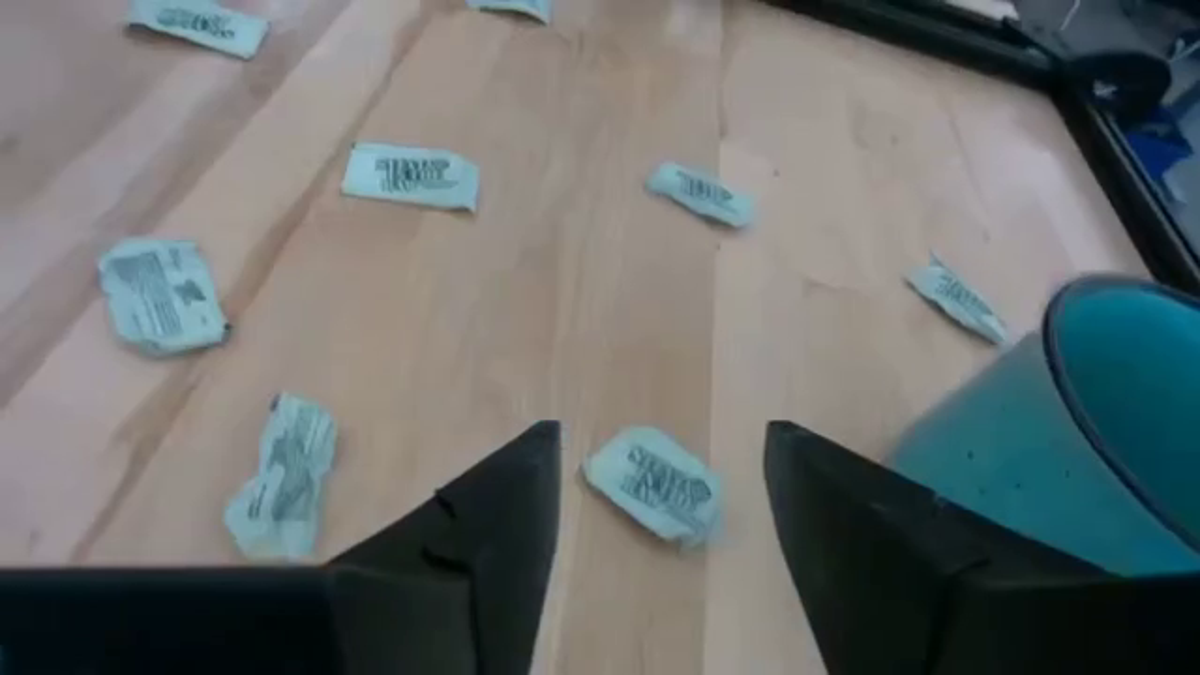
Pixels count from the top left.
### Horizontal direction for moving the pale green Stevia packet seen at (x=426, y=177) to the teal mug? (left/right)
right

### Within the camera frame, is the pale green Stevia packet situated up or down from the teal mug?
up

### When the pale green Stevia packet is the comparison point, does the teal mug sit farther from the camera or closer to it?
closer

